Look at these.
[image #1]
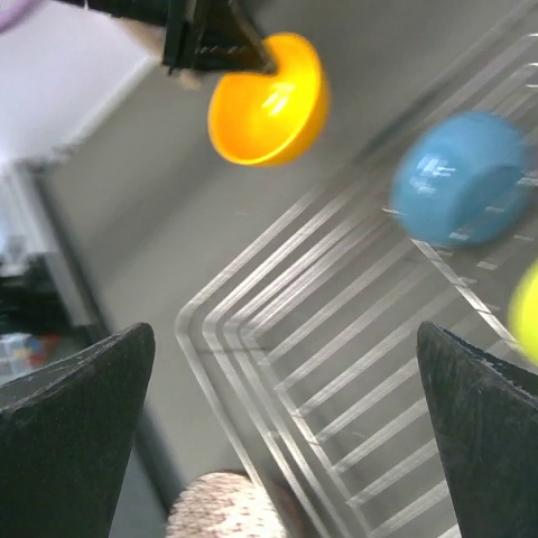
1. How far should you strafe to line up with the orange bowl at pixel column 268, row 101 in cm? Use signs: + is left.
2.0
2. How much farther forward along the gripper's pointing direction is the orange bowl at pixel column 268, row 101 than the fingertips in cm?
29.8
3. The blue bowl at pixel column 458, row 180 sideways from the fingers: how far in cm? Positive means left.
-12.4
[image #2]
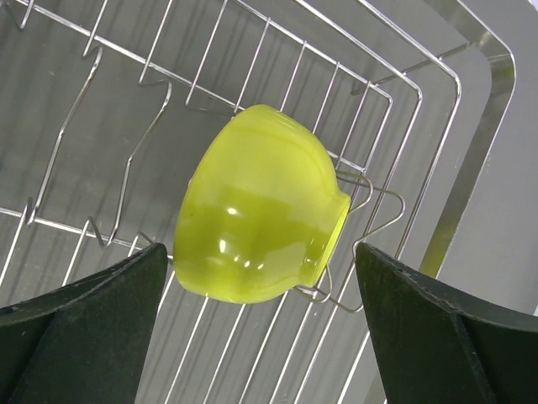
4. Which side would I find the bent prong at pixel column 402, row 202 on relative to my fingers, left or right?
right
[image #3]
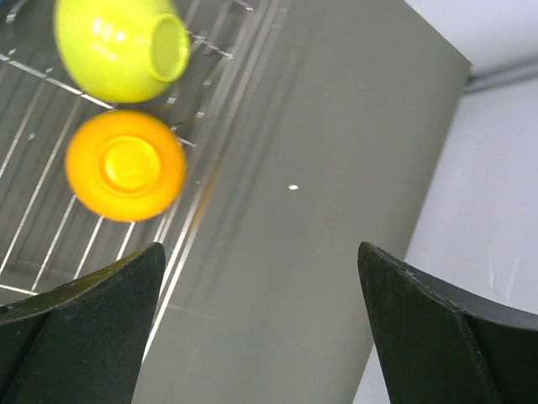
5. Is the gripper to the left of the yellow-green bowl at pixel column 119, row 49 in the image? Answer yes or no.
No
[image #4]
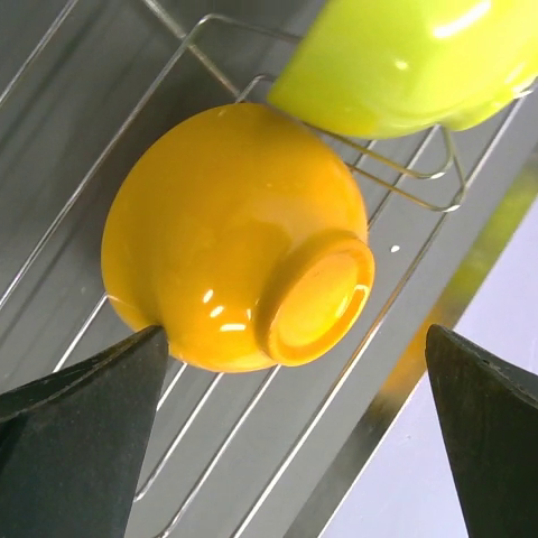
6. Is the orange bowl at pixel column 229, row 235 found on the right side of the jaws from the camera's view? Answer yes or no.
No
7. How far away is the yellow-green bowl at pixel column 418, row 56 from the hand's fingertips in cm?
9.0
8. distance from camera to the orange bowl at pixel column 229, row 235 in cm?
13.6
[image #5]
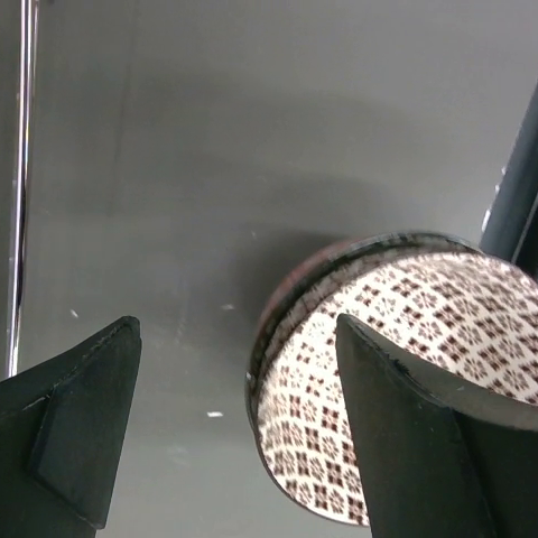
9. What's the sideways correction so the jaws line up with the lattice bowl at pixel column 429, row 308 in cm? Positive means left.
-8.7
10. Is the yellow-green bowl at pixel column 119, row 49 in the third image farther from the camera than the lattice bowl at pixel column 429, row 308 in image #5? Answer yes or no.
Yes
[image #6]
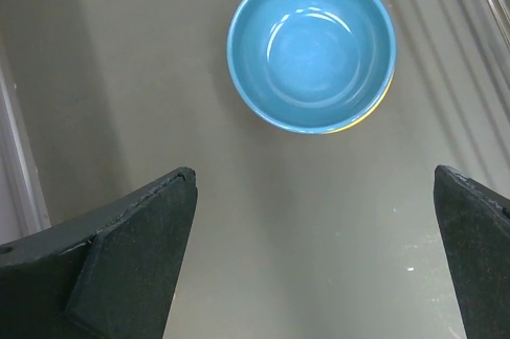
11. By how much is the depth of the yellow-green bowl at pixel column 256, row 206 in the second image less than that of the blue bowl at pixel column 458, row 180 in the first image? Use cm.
17.4
